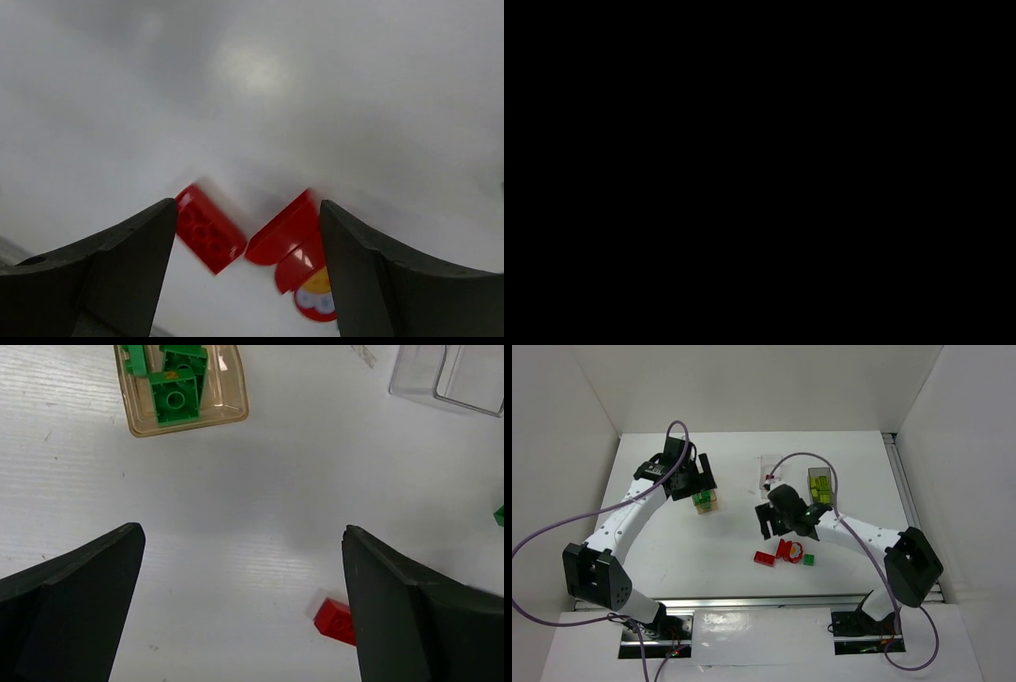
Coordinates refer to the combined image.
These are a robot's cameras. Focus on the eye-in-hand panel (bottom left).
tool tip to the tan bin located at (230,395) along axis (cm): 17.8
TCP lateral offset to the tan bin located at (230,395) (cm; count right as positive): -1.3
